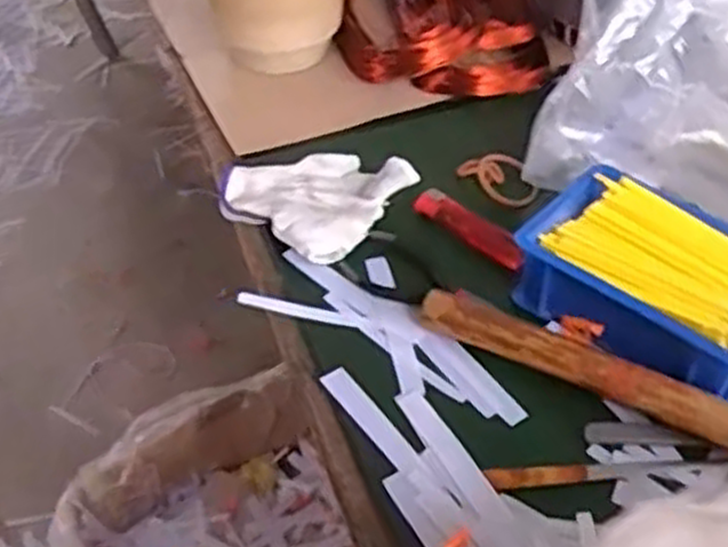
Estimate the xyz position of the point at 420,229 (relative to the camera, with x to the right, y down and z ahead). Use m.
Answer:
(0.038, -0.030, 0.585)

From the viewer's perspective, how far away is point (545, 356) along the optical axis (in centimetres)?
47.5

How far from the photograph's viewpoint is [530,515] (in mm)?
433

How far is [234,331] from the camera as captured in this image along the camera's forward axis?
63.72 inches

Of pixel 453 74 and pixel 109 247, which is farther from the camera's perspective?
pixel 109 247

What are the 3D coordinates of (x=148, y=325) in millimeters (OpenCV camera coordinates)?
(-406, 98, 1632)

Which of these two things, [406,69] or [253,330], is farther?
[253,330]

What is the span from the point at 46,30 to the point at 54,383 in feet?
4.21

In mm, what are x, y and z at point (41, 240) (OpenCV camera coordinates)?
(-657, -67, 1777)

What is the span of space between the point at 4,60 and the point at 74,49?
18.4 cm

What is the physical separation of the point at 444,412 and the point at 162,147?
164.3 centimetres

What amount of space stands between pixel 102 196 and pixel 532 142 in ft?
4.81

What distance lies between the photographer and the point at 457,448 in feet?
1.51

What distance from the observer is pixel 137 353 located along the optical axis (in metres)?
1.58

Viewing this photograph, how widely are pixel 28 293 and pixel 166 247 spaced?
27.8 cm

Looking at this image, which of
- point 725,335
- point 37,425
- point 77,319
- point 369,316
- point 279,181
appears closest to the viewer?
point 725,335

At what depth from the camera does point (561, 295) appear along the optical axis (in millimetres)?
496

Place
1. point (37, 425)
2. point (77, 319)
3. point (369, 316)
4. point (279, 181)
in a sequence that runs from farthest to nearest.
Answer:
point (77, 319), point (37, 425), point (279, 181), point (369, 316)

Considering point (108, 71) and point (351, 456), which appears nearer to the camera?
point (351, 456)

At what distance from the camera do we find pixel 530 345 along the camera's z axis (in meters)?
0.48

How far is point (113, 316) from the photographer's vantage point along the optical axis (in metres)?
1.66

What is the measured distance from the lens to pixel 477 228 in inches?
22.98

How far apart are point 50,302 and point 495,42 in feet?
4.02
